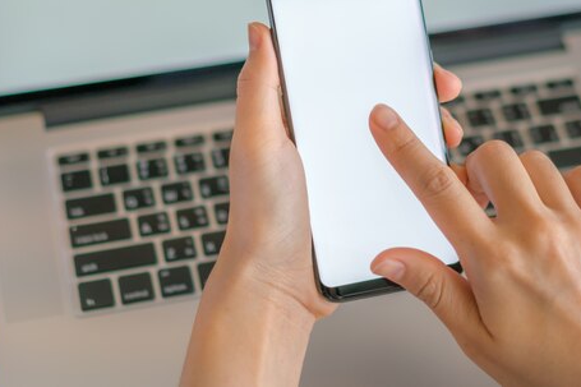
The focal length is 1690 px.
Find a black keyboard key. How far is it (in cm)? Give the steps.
Pixel: (115, 259)
Endpoints: (75, 266), (155, 253)
Size in the image = √((155 − 75)² + (266 − 253)²) = 81 px
True size ≈ 3.8 cm
Distance from the camera = focal length × true size / size in the image = 1690 × 3.8 / 81 = 79.3 cm
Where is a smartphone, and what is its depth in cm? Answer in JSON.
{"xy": [337, 97], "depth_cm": 74.6}
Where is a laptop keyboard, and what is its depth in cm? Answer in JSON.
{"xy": [188, 189], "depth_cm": 82.9}
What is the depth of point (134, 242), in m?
0.808
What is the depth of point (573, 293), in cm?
69.8
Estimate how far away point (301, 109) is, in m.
0.743
